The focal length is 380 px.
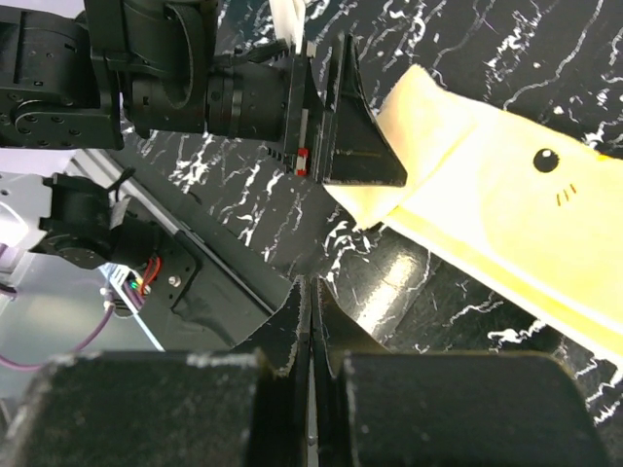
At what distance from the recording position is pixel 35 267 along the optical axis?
651 mm

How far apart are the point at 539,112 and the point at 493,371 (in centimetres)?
35.5

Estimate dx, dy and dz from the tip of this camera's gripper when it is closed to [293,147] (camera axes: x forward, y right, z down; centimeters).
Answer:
(12.3, -1.4, -8.4)

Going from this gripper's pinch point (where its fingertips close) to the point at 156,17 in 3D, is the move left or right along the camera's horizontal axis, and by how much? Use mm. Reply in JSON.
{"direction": "left", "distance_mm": 81}

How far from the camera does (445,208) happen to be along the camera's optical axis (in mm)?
333

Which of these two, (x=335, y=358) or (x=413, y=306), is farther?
(x=413, y=306)

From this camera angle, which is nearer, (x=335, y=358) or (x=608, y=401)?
(x=335, y=358)

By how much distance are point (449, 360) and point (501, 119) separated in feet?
1.117

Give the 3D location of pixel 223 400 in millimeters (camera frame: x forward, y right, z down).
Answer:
(31, -8, 13)

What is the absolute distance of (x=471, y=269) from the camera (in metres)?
0.314

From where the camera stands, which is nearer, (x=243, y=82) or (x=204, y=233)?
(x=243, y=82)

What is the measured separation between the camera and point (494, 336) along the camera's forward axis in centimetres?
29.7

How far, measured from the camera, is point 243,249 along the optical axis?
1.447 ft

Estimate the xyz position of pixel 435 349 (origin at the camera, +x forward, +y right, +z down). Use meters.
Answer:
(0.315, 0.100, 0.093)

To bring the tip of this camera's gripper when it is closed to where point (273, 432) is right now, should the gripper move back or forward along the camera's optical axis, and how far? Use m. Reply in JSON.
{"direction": "back", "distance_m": 0.102}

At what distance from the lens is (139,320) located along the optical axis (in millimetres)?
491

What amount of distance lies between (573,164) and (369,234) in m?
0.175

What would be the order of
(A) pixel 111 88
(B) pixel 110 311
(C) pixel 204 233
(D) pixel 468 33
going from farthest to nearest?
(B) pixel 110 311 → (C) pixel 204 233 → (D) pixel 468 33 → (A) pixel 111 88

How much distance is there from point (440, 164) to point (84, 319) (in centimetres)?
53.0

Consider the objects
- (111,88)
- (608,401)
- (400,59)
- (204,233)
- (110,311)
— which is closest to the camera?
(111,88)

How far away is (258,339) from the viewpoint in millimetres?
87

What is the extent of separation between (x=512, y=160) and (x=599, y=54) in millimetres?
109

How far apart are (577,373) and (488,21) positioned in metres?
0.317

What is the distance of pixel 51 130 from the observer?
235mm

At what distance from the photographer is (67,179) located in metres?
0.395

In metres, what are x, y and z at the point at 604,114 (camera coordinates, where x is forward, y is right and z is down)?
(0.295, 0.226, -0.097)

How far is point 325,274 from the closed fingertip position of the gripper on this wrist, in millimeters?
233
